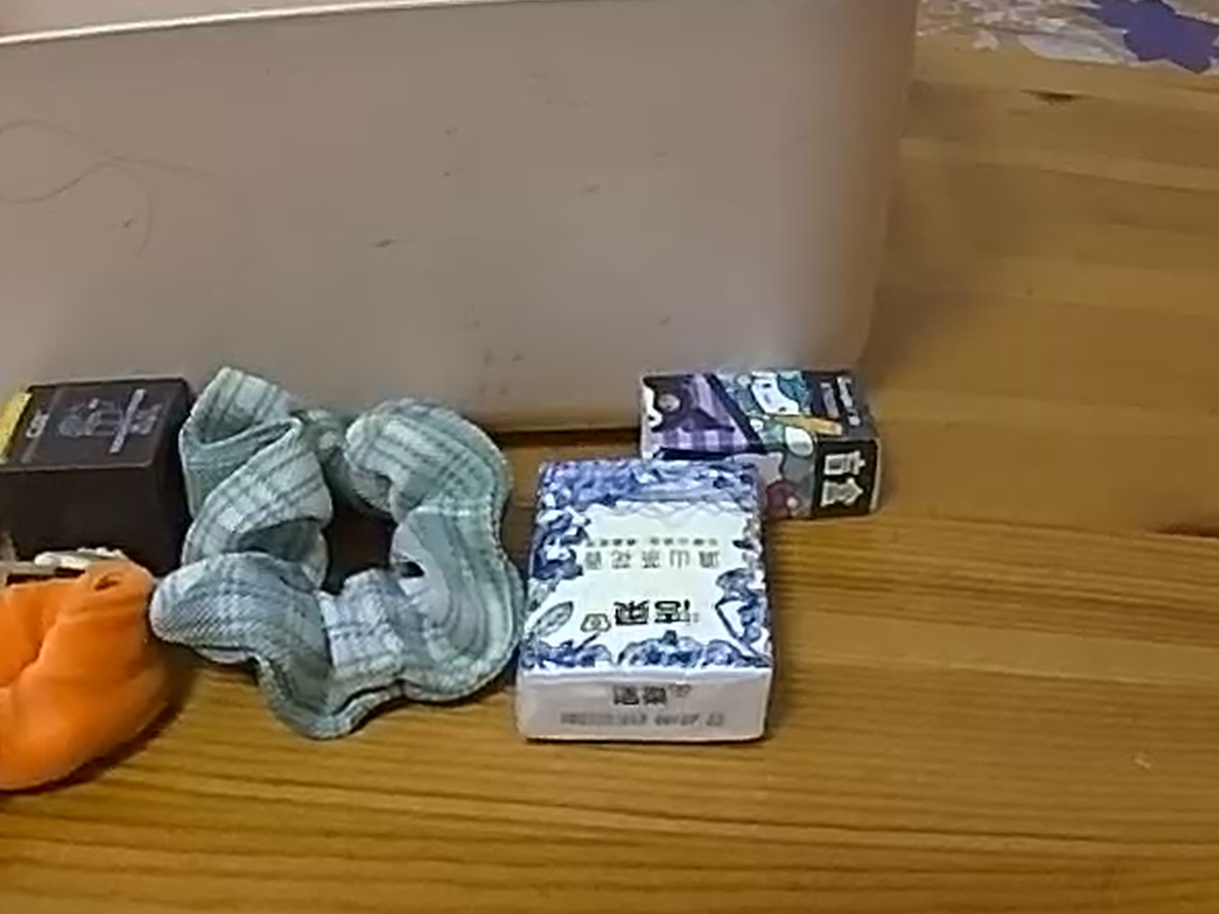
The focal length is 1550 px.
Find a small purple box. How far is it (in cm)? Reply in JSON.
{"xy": [761, 438], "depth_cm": 32.5}
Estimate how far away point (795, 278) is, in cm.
32.3
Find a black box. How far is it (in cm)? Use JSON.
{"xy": [90, 465], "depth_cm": 30.5}
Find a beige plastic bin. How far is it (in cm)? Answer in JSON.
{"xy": [347, 141], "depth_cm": 28.5}
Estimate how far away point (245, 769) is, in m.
0.288
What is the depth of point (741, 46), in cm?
27.7
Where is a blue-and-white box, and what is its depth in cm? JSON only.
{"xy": [651, 597], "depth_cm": 29.0}
